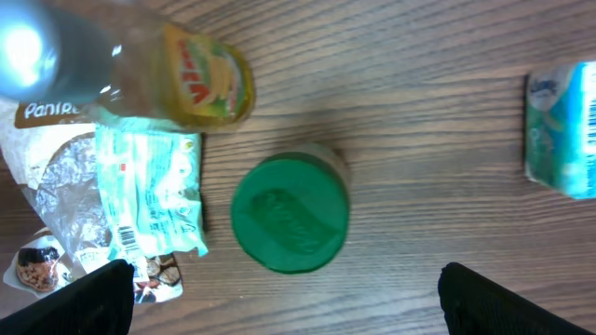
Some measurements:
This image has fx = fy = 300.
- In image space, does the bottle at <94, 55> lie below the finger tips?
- No.
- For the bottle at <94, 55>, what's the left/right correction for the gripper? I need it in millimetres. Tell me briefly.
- It's 65 millimetres left.
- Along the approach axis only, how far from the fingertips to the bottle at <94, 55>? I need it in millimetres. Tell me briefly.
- Around 31 millimetres forward.
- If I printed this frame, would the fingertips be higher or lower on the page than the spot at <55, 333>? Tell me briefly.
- In the frame, the fingertips appear higher than the spot at <55, 333>.
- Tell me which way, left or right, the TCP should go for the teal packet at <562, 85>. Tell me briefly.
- Right, I think.
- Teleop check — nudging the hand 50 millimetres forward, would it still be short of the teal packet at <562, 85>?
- yes
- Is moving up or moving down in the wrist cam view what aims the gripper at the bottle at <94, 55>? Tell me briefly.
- Up, in the image.
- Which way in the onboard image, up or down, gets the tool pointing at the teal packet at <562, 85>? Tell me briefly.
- In the picture, up.
